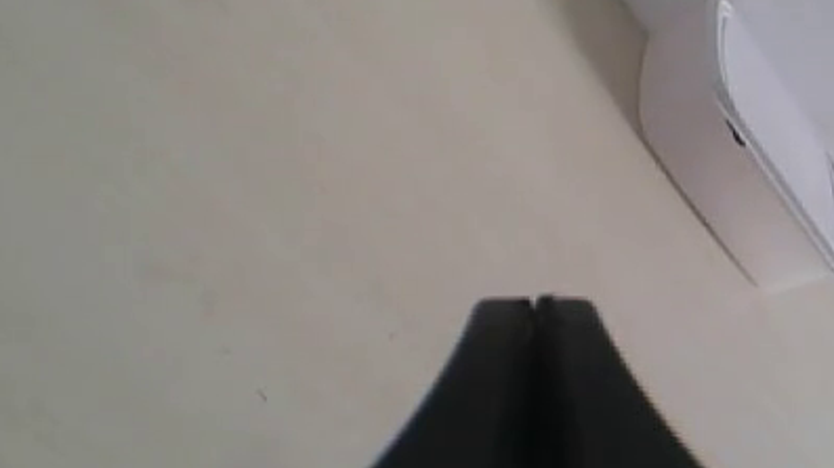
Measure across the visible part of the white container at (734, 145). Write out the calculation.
Real size: about 21.1 cm
Edge pixels: (655, 18), (821, 279)
Apparent size = sqrt((821 - 655)^2 + (279 - 18)^2) = 309 px
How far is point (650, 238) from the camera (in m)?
0.590
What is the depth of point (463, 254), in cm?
42.6
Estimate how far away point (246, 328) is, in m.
0.313
